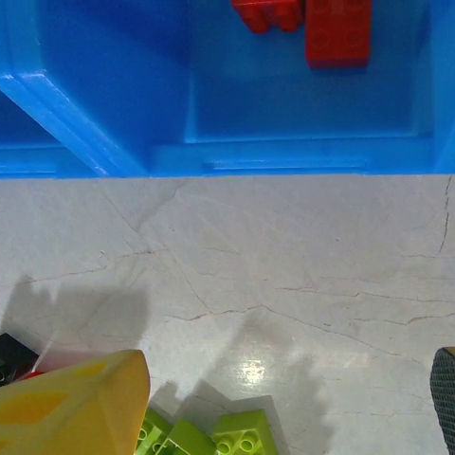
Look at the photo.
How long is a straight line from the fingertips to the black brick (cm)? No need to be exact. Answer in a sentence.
The distance separating the black brick from the fingertips is 27cm.

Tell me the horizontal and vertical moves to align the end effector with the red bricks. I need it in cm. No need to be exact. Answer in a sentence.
In its own frame, the gripper should go toward the red bricks by 2cm to the right and 8cm up.

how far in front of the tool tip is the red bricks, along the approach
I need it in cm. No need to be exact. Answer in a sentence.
The approach-axis offset between the TCP and the red bricks is 14cm.

